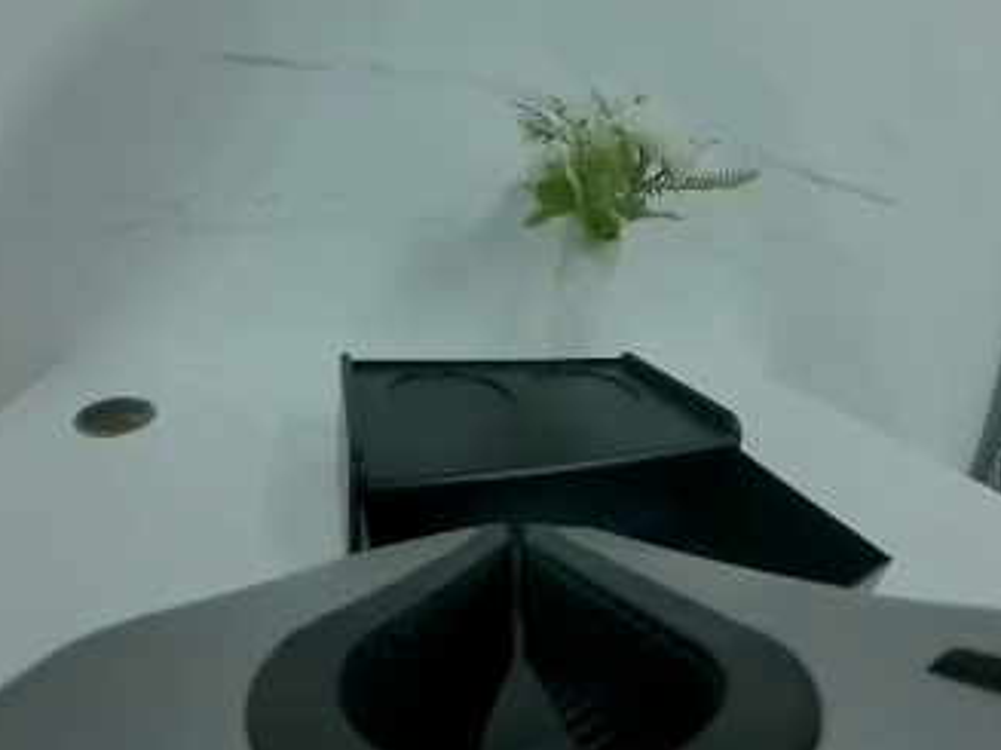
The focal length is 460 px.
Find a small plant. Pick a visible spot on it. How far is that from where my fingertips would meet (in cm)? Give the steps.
Where the fingertips would meet: pixel (551, 523), depth ~ 11.0 cm
Small plant: pixel (610, 160), depth ~ 33.2 cm
Ahead = object depth - fingertip depth = 33.2 - 11.0 = 22.2 cm
Right of the fingertips ~ 6.0 cm
Down from the fingertips ~ -16.6 cm
Distance = sqrt(ahead**2 + right**2 + down**2) = sqrt(22.2**2 + 6.0**2 + (-16.6)**2) = 28.4 cm
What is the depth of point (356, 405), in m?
0.237
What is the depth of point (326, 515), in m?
0.248
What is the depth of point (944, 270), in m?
0.761
